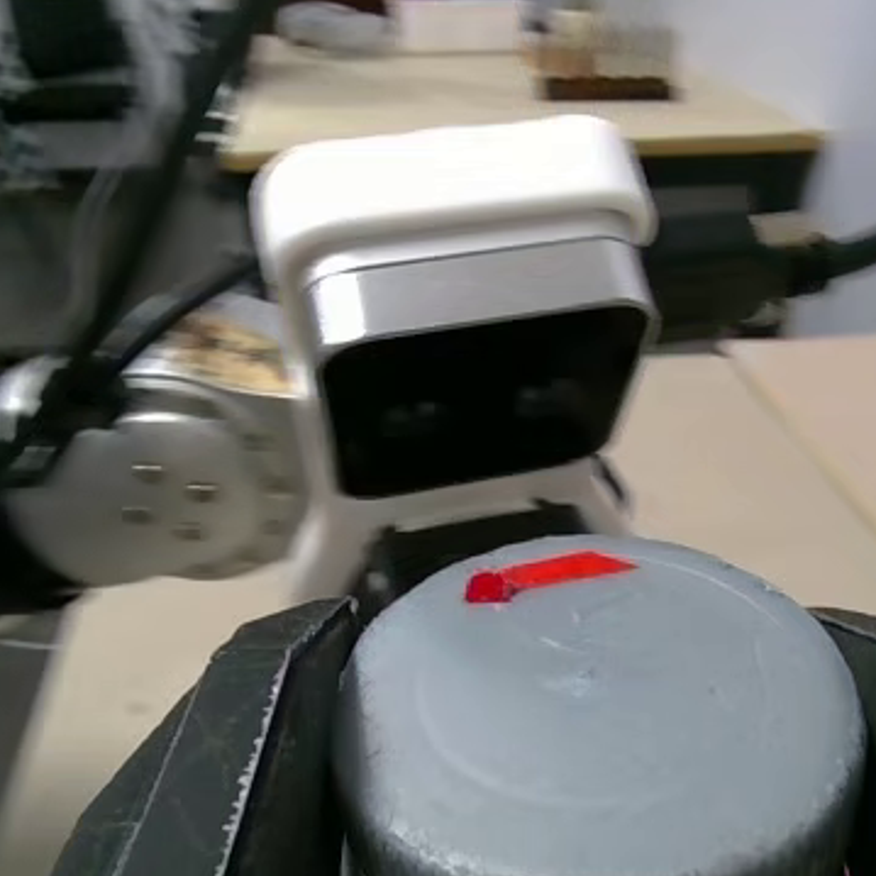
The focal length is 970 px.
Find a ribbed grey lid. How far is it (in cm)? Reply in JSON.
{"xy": [601, 723], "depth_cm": 8.2}
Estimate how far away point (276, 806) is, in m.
0.066
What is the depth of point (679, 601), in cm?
9.8
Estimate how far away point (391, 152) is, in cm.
11.6
